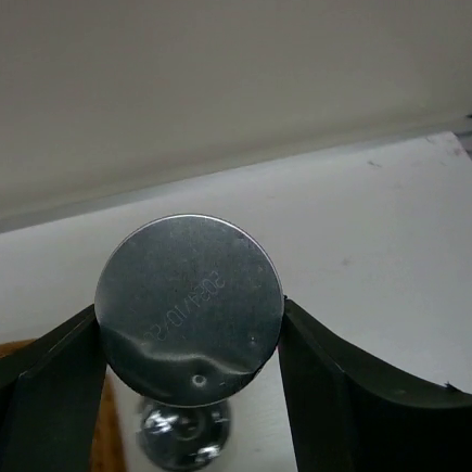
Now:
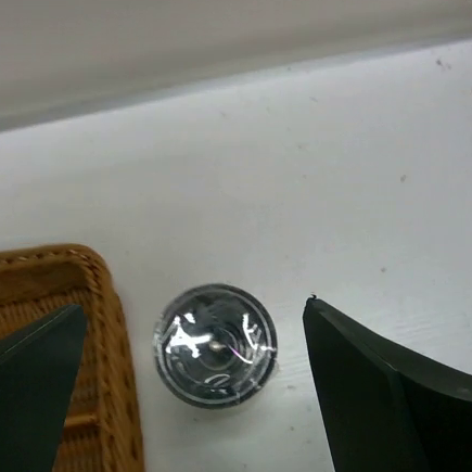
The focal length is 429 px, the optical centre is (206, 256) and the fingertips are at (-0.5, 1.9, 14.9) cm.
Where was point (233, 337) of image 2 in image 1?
[199, 411]
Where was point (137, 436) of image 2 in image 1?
out of view
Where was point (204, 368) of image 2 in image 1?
[174, 441]
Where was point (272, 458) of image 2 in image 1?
out of view
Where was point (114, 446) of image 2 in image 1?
out of view
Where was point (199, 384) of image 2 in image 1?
[169, 455]
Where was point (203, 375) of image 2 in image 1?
[173, 447]
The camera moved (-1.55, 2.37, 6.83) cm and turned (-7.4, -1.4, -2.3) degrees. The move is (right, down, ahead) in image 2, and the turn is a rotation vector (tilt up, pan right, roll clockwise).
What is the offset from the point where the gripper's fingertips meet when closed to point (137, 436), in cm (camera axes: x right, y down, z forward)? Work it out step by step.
Same point in image 1: out of view, so can't triangulate
Depth by eye ≈ 31.0 cm
Right of the camera = (x - centre x) · depth / focal length = (137 - 206) · 31.0 / 429 = -5.0 cm
Down from the camera = (y - centre y) · depth / focal length = (436 - 256) · 31.0 / 429 = 13.0 cm
Offset = (right, down, depth) - fingertips = (-5.0, 13.0, 31.0) - (-0.5, 1.9, 14.9) = (-4.5, 11.1, 16.1) cm
If I closed now, would that point be between the fingertips? no
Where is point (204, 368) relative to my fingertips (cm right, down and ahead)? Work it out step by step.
Same point in image 1: (174, 441)
Lens distortion: small
With the camera's turn undone = (174, 441) rotated by (7.4, 1.4, 2.3) degrees = (180, 377)
Parallax in x = 180 - 204 = -24 px
Pixels from centre = 180 - 206 = -26 px
Depth = (focal length · move right - pixels from centre · move ahead) / parallax = (429 · (-1.55) - (-26) · 6.83) / (-24) = (-664.95 - (-177.58)) / (-24) = -487.37 / (-24) = 20.3 cm
Right of the camera = (x - centre x) · depth / focal length = (204 - 206) · 20.3 / 429 = -0.1 cm
Down from the camera = (y - centre y) · depth / focal length = (368 - 256) · 20.3 / 429 = 5.3 cm
Offset = (right, down, depth) - fingertips = (-0.1, 5.3, 20.3) - (-0.5, 1.9, 14.9) = (0.4, 3.4, 5.4) cm
If I closed now, would that point be between the fingertips? no
